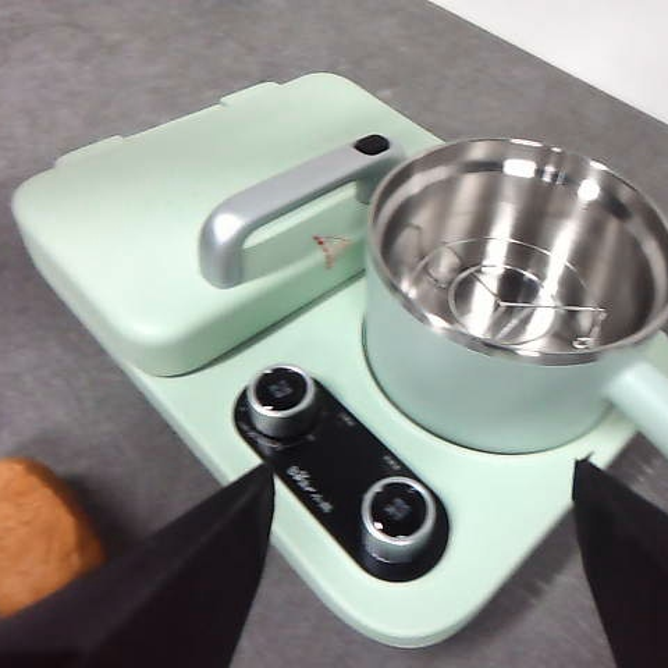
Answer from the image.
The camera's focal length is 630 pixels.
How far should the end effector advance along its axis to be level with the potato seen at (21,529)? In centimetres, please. About 13.3 centimetres along the axis.
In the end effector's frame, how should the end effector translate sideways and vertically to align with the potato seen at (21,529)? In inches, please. You'd move 7.3 inches left and 4.6 inches down.
